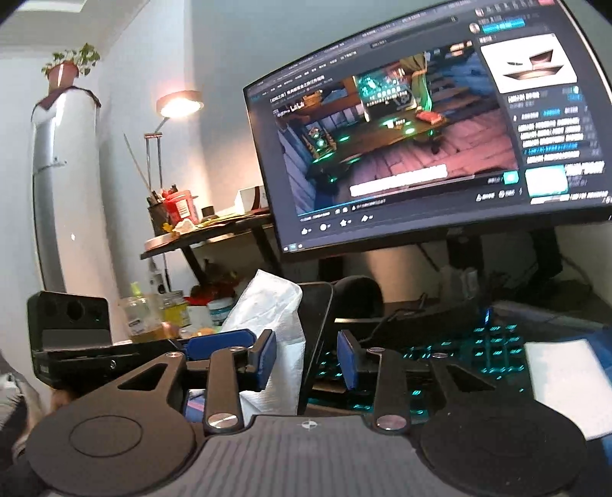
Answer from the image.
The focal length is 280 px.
Estimate the distance that separates pixel (144, 69) and pixel (427, 215).
A: 1239 mm
B: 2210 mm
Answer:
A
What's the distance from my viewpoint to pixel (417, 205)?
A: 781 mm
B: 372 mm
C: 178 mm
Answer:
B
Which is farther out, pixel (144, 69) or pixel (427, 215)?
A: pixel (144, 69)
B: pixel (427, 215)
Answer:
A
Would you say pixel (468, 151) lies more than 700 mm from where the camera is?
A: Yes
B: No
Answer:
B
At what distance from the camera does pixel (434, 247) appear?
A: 467 mm
B: 1662 mm
C: 3133 mm
D: 881 mm
Answer:
A
Please identify which of pixel (239, 182) and pixel (440, 91) is nearest the camera.
A: pixel (440, 91)
B: pixel (239, 182)
Answer:
A
Distance from pixel (468, 151) to pixel (434, 247)?
A: 1518 mm
B: 198 mm
C: 770 mm
D: 390 mm
Answer:
B
